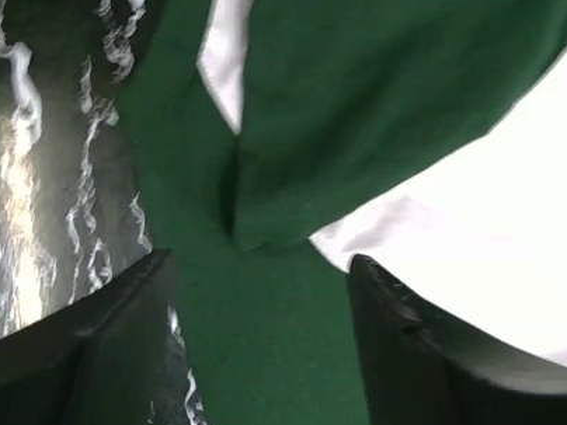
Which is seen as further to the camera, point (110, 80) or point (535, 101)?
point (535, 101)

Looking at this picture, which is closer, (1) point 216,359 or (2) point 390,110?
(2) point 390,110

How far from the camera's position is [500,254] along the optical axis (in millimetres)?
355

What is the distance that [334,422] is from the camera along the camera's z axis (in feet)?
1.161

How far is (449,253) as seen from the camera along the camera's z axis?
13.51 inches

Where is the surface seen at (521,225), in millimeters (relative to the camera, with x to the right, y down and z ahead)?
(151, 8, 352)

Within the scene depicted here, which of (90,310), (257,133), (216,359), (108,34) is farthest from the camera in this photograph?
(216,359)

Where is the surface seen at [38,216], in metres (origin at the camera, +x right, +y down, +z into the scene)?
(-0.127, 0.002, 0.280)

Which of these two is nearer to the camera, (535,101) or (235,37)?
(235,37)

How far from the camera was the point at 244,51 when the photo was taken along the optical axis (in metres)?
0.281

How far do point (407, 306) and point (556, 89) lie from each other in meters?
0.285

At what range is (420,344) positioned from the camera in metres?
0.087

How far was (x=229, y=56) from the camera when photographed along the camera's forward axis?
28.0 centimetres

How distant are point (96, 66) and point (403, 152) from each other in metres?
0.163

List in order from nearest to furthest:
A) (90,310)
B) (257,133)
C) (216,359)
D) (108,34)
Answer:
(90,310) → (108,34) → (257,133) → (216,359)

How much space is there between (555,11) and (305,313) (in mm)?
226

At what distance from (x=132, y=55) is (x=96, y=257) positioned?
4.29 inches

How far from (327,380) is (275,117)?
0.546ft

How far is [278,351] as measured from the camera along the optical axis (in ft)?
1.082

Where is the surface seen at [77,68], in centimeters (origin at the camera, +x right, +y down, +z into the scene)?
(-10.3, -7.2, 26.7)

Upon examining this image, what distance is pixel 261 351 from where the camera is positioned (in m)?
0.327

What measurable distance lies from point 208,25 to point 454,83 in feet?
0.452

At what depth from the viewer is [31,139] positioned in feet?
0.885
